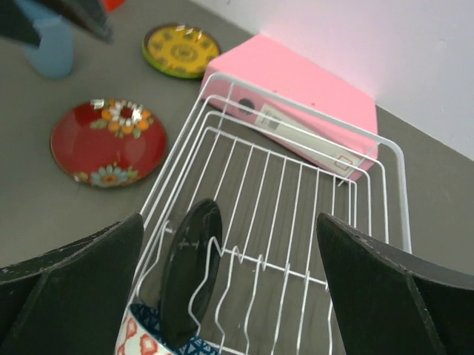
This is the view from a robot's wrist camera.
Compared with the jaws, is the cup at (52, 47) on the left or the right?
Left
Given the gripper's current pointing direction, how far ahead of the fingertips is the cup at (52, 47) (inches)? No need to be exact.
13 inches
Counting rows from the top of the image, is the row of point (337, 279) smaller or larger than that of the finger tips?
Larger
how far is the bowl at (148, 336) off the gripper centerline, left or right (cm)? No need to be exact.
Left by 6 centimetres
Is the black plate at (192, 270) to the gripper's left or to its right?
Left
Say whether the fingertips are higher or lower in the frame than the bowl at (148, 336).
Higher
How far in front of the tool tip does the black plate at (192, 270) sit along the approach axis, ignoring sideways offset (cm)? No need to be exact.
3 centimetres
